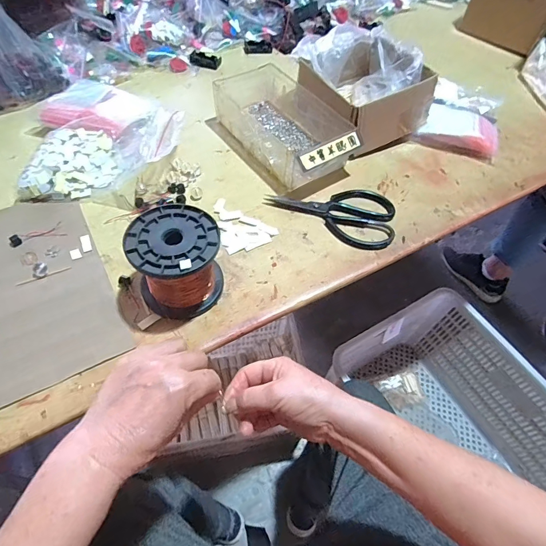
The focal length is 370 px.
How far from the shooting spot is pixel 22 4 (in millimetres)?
773

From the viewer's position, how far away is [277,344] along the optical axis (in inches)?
42.01

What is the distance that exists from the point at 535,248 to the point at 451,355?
0.745 metres

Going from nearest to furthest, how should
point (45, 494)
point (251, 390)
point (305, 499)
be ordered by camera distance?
point (45, 494) → point (251, 390) → point (305, 499)

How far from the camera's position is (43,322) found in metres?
0.408

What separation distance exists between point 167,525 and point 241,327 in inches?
13.33

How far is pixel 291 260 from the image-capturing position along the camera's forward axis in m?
0.482

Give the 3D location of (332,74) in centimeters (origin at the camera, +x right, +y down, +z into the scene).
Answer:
(10.4, -34.8, 64.1)

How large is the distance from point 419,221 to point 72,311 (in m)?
0.478

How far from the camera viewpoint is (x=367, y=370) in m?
1.180

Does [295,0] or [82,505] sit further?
[295,0]

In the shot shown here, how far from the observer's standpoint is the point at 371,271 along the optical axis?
0.485 m

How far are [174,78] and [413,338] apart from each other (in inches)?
39.94

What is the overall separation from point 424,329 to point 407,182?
2.297 ft

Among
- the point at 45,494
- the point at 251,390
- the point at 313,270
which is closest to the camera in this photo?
the point at 45,494

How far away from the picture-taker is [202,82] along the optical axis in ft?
2.379

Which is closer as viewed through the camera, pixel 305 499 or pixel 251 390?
pixel 251 390

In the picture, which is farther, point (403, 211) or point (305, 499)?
point (305, 499)

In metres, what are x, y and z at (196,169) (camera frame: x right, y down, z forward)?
(-0.118, -0.159, 0.559)

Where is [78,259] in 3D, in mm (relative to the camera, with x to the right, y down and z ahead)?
(-244, -17, 460)

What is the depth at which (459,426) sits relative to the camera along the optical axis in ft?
3.571

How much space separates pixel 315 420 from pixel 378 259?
24.3 cm

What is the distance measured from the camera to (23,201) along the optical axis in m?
0.512
